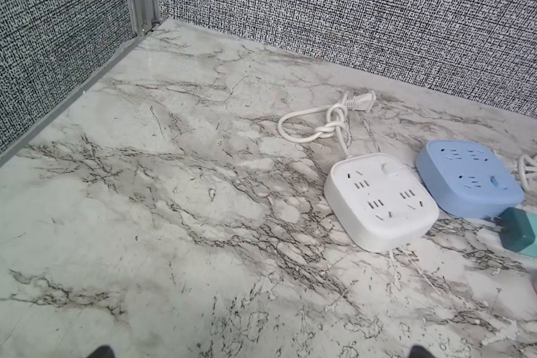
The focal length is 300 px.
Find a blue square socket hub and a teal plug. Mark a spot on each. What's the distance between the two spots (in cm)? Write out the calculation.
Blue square socket hub: pixel (470, 183), depth ≈ 34.2 cm
Teal plug: pixel (527, 235), depth ≈ 31.1 cm
Difference across the image ≈ 6.4 cm
Depth difference = 34.2 − 31.1 = 3.1 cm
Straight-line distance = √(difference across the image² + depth difference²) = √(6.4² + 3.1²) = 7.1 cm
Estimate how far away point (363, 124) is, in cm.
43.7
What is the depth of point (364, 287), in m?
0.280
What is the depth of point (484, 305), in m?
0.285
